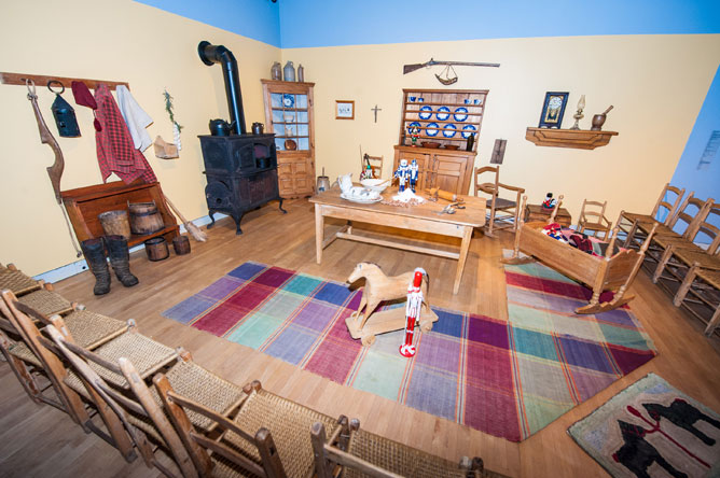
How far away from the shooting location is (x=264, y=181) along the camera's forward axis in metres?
4.89

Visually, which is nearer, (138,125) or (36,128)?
(36,128)

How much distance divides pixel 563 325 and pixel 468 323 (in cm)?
90

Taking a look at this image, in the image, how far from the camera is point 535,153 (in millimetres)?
4871

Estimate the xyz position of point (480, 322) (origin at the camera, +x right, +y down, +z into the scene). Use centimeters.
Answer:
(111, 77, 266)

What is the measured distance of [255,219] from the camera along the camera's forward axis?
16.8 feet

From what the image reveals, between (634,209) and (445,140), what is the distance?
3.27 meters

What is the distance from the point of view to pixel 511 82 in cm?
470

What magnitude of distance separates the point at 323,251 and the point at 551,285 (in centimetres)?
281

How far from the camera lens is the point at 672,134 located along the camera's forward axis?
4230mm

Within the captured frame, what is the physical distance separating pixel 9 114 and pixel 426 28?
5.49 metres

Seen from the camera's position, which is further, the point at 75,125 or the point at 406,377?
the point at 75,125

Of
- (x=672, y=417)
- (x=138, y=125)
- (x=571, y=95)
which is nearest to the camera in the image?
(x=672, y=417)

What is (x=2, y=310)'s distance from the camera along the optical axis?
51.6 inches

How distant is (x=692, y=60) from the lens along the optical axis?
154 inches

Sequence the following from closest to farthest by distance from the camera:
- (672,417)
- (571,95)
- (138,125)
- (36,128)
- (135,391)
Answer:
1. (135,391)
2. (672,417)
3. (36,128)
4. (138,125)
5. (571,95)

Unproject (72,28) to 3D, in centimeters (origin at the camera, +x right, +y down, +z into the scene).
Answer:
(-296, -217, 296)

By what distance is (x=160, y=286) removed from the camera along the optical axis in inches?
120

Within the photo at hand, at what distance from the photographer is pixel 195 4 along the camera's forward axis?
4078 millimetres

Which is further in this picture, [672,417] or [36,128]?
[36,128]

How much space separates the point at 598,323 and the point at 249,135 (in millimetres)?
5034

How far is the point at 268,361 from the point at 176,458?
105cm

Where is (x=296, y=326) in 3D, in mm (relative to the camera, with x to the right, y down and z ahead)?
(-558, 777, 2539)
